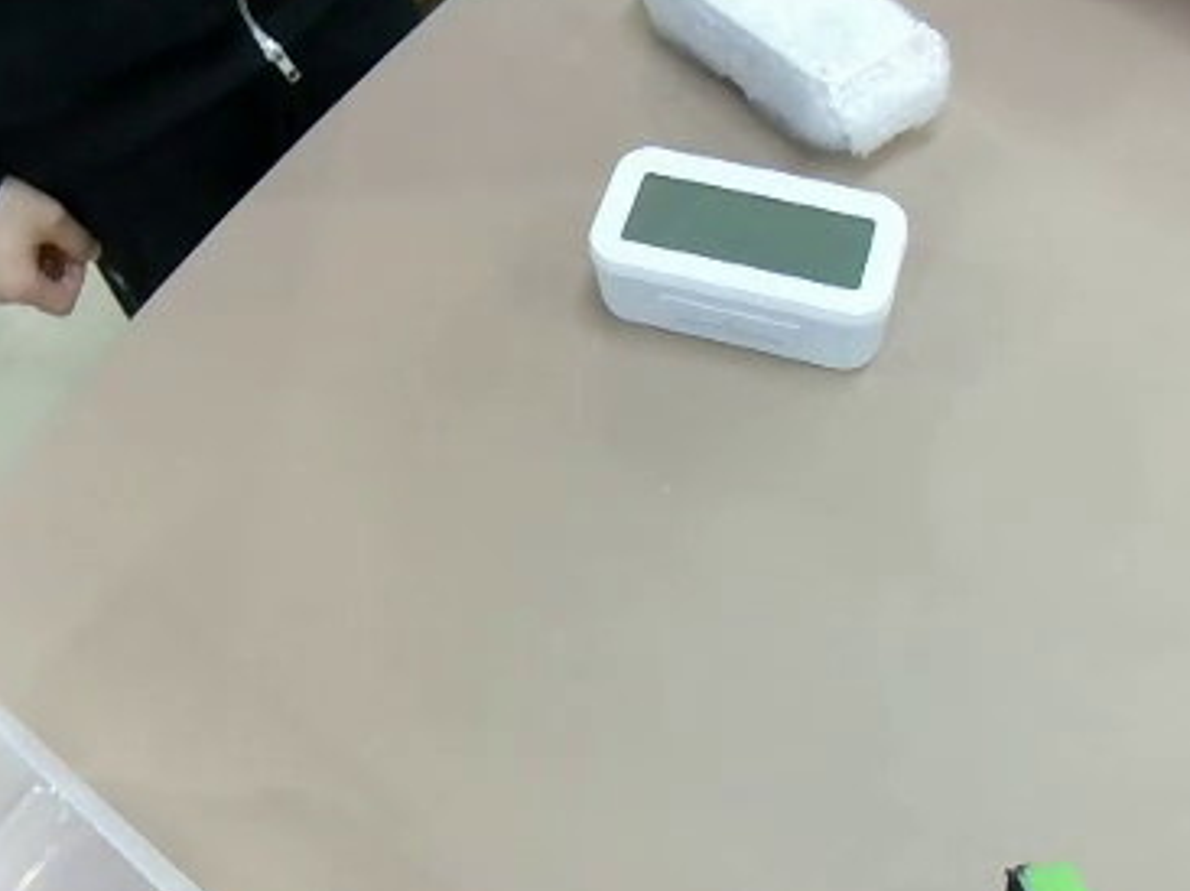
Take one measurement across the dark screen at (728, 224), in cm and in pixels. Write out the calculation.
True size ≈ 10.9 cm
Endpoints: (632, 203), (870, 256)
Size in pixels = sqrt((870 - 632)^2 + (256 - 203)^2) = 244 px
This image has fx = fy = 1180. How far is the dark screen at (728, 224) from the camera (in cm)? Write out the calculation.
Distance = focal length * true size / size in pixels = 1180 * 10.9 / 244 = 52.7 cm
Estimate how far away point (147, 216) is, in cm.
74.6
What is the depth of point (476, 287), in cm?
55.6
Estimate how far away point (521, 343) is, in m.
0.544
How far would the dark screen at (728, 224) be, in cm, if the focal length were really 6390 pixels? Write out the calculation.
Distance = focal length * true size / size in pixels = 6390 * 10.9 / 244 = 285.5 cm
